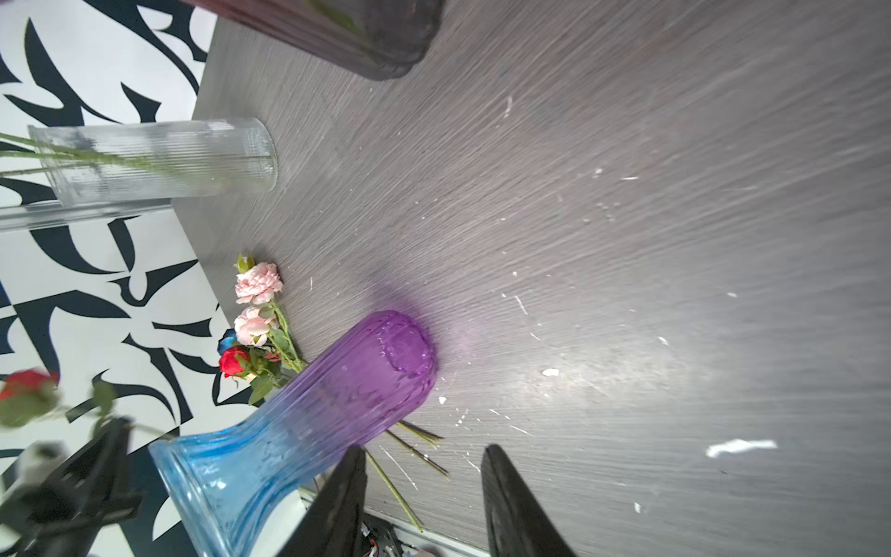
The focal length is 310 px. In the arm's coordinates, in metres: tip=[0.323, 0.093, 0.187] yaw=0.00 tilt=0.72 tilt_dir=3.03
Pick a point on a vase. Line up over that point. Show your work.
Vase: pixel (230, 472)
Spot straight below the gripper: (585, 282)
Offset right in the picture ≈ -0.148 m
Offset up in the picture ≈ -0.105 m
Picture right, in the arm's axes = (cos(yaw), sin(yaw)) = (cos(0.00), sin(0.00)) = (1.000, 0.000)
Picture up, in the arm's axes = (-sin(yaw), cos(yaw)) = (0.000, 1.000)
Move = offset right × picture right + offset up × picture up = -0.148 × (1.000, 0.000) + (-0.105) × (0.000, 1.000) = (-0.148, -0.105) m
Goal = tip + move = (0.323, 0.093) + (-0.148, -0.105) = (0.175, -0.012) m
Distance to move = √((-0.148)² + (-0.105)²) = 0.181 m
Already lined up (within 0.02 m)? 0.181 ≥ 0.02, so no
